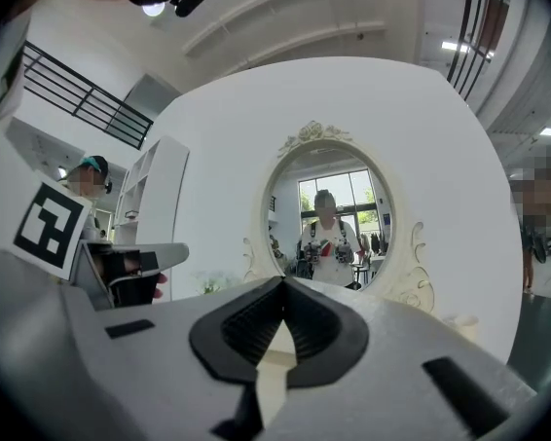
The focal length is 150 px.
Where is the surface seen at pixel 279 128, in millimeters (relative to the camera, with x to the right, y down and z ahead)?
(17, -435, 617)

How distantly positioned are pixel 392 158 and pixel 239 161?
0.67m

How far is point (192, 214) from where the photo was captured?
81.9cm

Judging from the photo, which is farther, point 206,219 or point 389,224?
point 206,219

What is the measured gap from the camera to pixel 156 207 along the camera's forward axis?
0.81 meters

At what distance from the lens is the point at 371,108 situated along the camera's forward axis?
434mm

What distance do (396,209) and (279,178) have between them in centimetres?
44.4

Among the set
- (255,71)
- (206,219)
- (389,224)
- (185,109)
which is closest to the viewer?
(389,224)

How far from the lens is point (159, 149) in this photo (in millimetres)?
806

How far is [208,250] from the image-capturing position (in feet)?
2.27

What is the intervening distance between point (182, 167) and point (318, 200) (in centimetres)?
105.2

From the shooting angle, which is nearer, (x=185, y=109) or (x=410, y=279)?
(x=410, y=279)

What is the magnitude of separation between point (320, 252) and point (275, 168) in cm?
36.3

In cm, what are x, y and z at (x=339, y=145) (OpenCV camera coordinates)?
(23.9, -27.9, 47.6)

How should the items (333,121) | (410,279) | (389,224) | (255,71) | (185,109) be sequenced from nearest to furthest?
1. (410,279)
2. (389,224)
3. (333,121)
4. (255,71)
5. (185,109)

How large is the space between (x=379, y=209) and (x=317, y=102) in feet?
1.84

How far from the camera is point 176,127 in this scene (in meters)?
1.35

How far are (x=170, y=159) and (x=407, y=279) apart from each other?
4.670ft

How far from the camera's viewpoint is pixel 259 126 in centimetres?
68.7

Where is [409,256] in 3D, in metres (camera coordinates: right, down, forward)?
(0.378, 0.113, 0.323)

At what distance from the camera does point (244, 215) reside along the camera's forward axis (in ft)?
2.03

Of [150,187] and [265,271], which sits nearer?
[265,271]

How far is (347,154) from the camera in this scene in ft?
1.59
